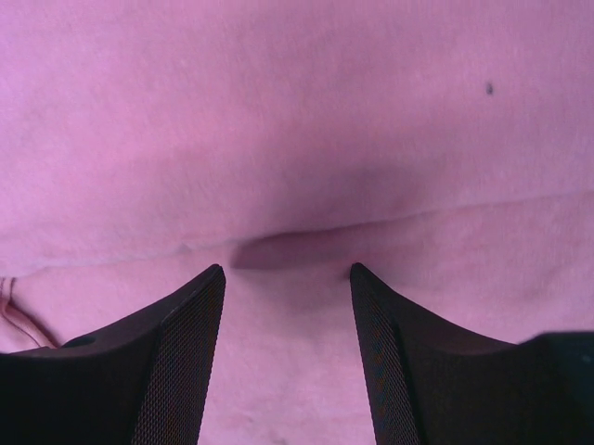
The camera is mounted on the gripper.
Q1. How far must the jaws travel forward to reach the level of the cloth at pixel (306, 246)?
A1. 0.8cm.

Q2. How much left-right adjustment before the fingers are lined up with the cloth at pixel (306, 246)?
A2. 0.8cm to the right.

